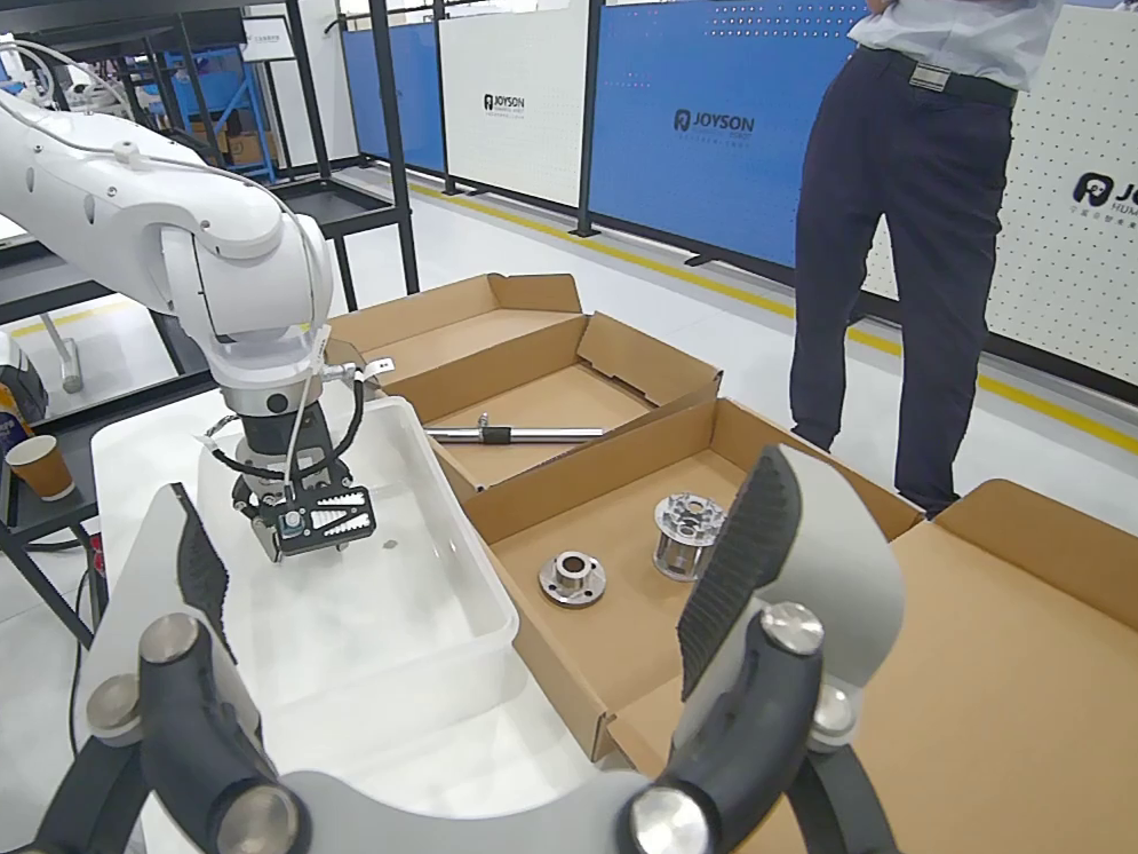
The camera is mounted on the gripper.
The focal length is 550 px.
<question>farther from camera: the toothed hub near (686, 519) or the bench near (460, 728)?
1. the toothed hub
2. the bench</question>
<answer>1. the toothed hub</answer>
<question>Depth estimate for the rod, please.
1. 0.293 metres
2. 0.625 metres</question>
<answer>2. 0.625 metres</answer>
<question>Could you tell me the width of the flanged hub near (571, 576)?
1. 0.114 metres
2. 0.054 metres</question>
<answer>2. 0.054 metres</answer>
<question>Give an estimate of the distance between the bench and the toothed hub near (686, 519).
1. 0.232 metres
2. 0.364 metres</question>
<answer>1. 0.232 metres</answer>
